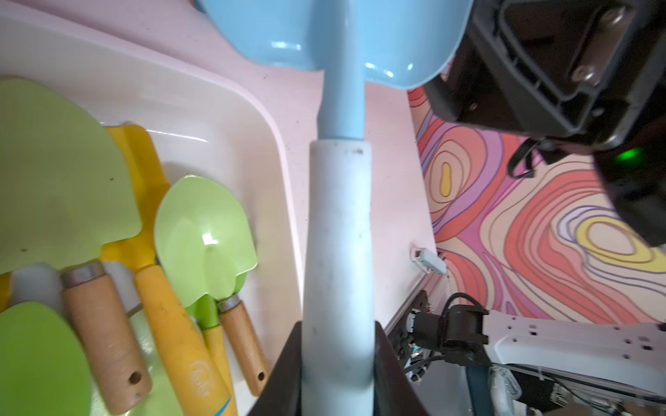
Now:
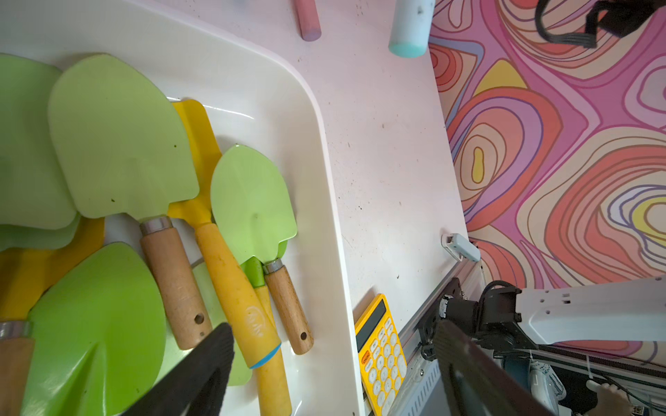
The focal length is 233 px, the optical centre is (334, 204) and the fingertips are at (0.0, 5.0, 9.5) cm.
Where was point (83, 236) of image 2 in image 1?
out of view
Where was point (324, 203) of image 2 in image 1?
[284, 236]
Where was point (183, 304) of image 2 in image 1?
[114, 364]
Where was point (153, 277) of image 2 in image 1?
[76, 337]
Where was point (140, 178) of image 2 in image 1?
[63, 219]
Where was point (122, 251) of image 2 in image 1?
[35, 312]
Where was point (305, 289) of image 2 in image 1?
[265, 325]
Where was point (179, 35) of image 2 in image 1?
[112, 60]
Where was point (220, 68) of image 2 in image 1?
[166, 93]
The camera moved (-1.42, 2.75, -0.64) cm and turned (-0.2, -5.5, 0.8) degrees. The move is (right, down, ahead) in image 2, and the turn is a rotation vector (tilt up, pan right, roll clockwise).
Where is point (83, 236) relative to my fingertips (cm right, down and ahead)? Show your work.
Same point in image 1: out of view, so can't triangulate
Estimated depth ≈ 13.8 cm
Right of the camera ≈ -15.0 cm
Down from the camera ≈ 1.8 cm
From the fingertips = (right, down, depth) − fingertips = (-15.0, 1.8, 13.8) − (0.0, 5.0, 9.5) = (-15.0, -3.2, 4.3) cm
Between the fingers? no
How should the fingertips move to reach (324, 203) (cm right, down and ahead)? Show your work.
Same point in image 1: (284, 236)
Lens distortion: small
Without the rotation = (284, 236) rotated by (0.2, 5.5, -0.8) degrees = (307, 235)
Parallax in y = 235 − 203 = 32 px
Pixels from centre = 235 − 204 = 31 px
Depth = (focal length × move down − pixels from centre × move ahead) / parallax = (233 × 2.75 − 31 × (-0.64)) / 32 = (640.75 − (-19.84)) / 32 = 660.59 / 32 = 20.6 cm
Right of the camera = (x − centre x) × depth / focal length = (324 − 334) × 20.6 / 233 = -0.9 cm
Down from the camera = (y − centre y) × depth / focal length = (203 − 204) × 20.6 / 233 = -0.1 cm
From the fingertips = (right, down, depth) − fingertips = (-0.9, -0.1, 20.6) − (0.0, 5.0, 9.5) = (-0.9, -5.1, 11.1) cm
Between the fingers? no
